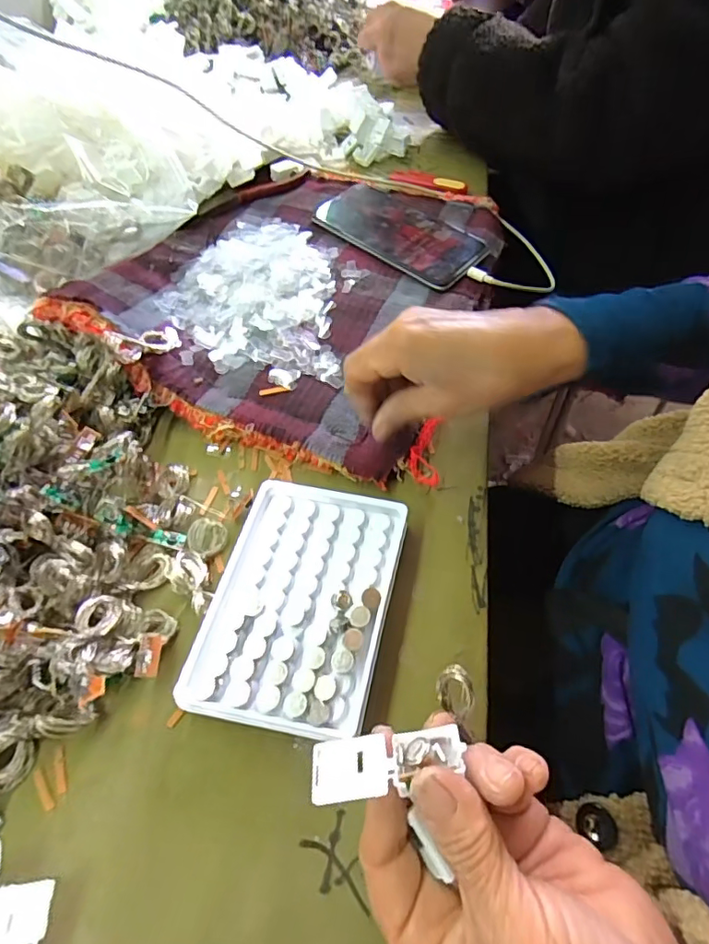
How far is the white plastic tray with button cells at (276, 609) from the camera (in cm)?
30.5
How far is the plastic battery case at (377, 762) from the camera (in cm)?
20.1
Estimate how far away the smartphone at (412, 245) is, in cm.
49.8
